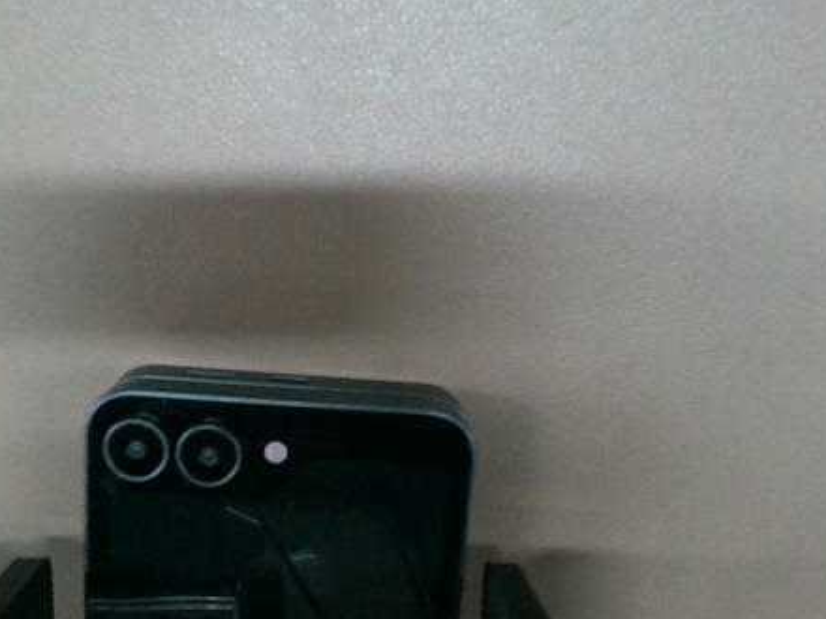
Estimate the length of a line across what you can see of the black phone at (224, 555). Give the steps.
True span ≈ 7.1 cm
Opposite edges: (85, 555), (464, 555)
Span in the image = 464 - 85 = 379 px
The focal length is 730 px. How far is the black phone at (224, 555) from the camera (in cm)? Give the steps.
Distance = focal length * true span / span in the image = 730 * 7.1 / 379 = 13.7 cm
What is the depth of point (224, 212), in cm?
13.5
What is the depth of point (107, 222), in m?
0.136
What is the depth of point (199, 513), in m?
0.134
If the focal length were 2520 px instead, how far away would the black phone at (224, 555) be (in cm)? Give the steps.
Distance = focal length * true span / span in the image = 2520 * 7.1 / 379 = 47.2 cm
